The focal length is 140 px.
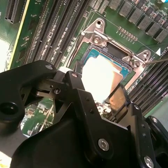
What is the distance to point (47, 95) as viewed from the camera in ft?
0.33

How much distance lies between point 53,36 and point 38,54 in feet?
0.08

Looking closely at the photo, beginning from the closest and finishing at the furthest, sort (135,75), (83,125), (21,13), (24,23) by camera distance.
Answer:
(83,125) < (24,23) < (21,13) < (135,75)

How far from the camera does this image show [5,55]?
0.15 metres

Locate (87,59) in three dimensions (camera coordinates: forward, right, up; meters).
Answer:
(0.136, 0.004, 0.024)

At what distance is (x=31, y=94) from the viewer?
97mm

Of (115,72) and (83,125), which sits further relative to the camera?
(115,72)

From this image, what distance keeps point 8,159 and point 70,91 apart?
53 mm

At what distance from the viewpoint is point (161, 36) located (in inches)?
4.69

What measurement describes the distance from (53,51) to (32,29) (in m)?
0.03

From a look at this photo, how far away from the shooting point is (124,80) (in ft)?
0.49

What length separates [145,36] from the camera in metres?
0.12

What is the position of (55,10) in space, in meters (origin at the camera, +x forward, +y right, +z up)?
(0.119, -0.024, 0.062)

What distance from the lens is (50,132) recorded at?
0.07 m

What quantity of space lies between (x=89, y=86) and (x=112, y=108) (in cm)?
3.3

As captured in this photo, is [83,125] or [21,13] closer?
[83,125]

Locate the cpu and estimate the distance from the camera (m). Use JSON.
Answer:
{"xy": [100, 73], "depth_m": 0.137}

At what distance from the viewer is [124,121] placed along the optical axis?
0.358 ft
